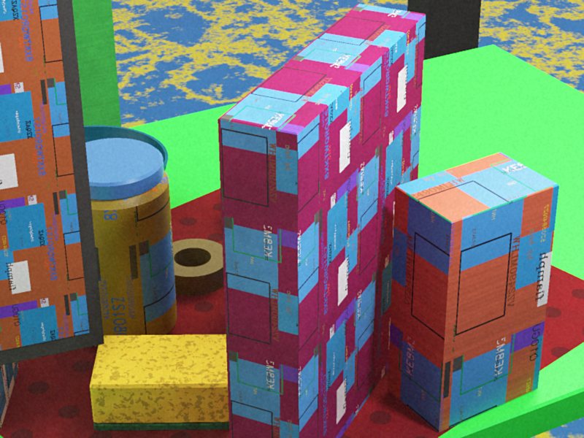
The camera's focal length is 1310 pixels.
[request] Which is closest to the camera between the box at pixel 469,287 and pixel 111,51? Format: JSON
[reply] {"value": "box at pixel 469,287"}
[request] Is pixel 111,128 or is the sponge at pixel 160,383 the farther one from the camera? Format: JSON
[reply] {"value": "pixel 111,128"}
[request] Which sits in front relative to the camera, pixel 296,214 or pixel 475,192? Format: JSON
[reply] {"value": "pixel 296,214"}
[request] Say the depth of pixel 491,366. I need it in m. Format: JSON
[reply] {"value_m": 0.941}
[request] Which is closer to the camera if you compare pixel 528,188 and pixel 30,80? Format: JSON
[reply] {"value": "pixel 30,80"}
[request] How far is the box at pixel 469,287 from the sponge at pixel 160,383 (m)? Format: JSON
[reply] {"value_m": 0.228}
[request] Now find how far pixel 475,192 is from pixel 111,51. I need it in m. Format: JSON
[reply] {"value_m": 1.588}
